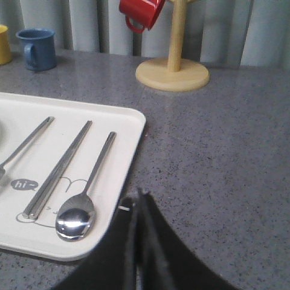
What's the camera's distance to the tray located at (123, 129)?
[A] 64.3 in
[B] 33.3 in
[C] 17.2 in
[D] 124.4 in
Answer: C
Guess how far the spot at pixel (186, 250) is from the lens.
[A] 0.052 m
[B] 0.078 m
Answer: B
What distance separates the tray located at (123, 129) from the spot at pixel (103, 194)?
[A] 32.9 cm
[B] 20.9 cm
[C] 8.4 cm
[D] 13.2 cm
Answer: D
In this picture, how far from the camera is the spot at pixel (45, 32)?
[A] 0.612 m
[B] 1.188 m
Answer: A
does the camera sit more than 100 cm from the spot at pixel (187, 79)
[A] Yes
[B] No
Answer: B
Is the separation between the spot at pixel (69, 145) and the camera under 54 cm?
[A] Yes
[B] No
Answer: A
